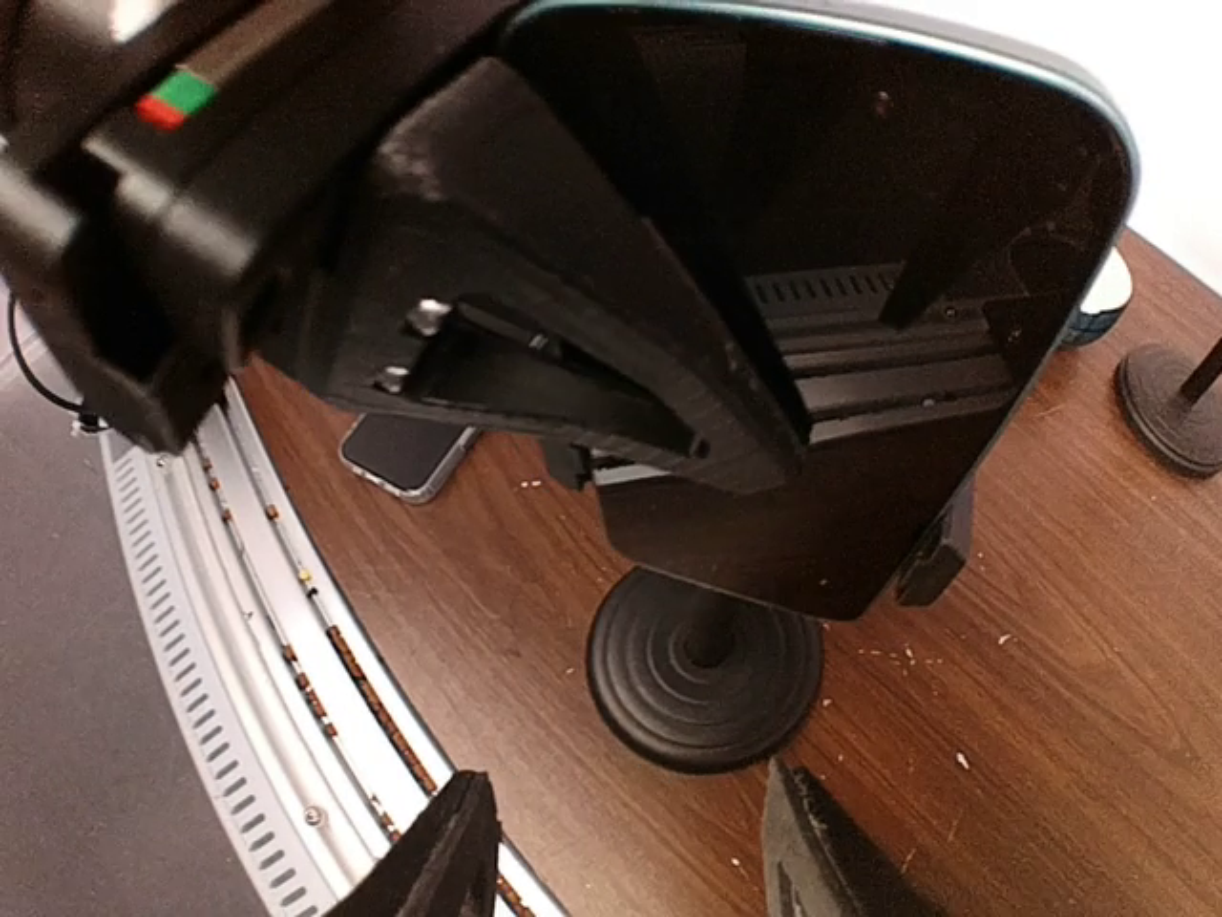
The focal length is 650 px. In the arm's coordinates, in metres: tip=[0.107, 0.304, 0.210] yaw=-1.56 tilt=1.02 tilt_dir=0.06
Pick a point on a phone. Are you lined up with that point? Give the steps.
Phone: at (409, 457)
Where the gripper would land if lowered straight down: (667, 828)
Gap right in the image ≈ -0.141 m
Gap up in the image ≈ 0.199 m
Image right, in the arm's axes = (cos(yaw), sin(yaw)) = (cos(-1.56), sin(-1.56)) = (0.011, -1.000)
Image up, in the arm's axes = (-sin(yaw), cos(yaw)) = (1.000, 0.011)
Move = gap right · image right + gap up · image up = -0.141 · (0.011, -1.000) + 0.199 · (1.000, 0.011) = (0.197, 0.143) m
New position = tip + move = (0.107, 0.304) + (0.197, 0.143) = (0.304, 0.447) m
Length of the move = √(0.197² + 0.143²) = 0.243 m
Lined up (within 0.02 m)? 0.243 ≥ 0.02, so no
